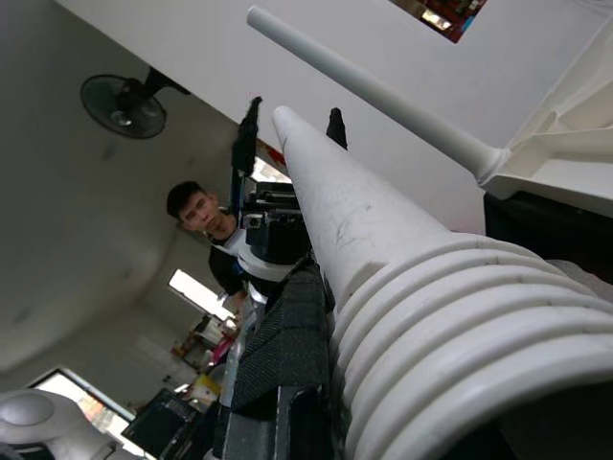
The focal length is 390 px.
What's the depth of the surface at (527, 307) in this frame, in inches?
Roughly 2.5 in.
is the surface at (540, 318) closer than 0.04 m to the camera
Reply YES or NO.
NO
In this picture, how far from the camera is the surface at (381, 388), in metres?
It's 0.065 m away.
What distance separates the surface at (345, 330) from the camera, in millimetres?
The depth is 76 mm.
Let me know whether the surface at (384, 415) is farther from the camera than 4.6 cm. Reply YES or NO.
YES
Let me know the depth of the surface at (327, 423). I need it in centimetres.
Maybe 6.5 cm.
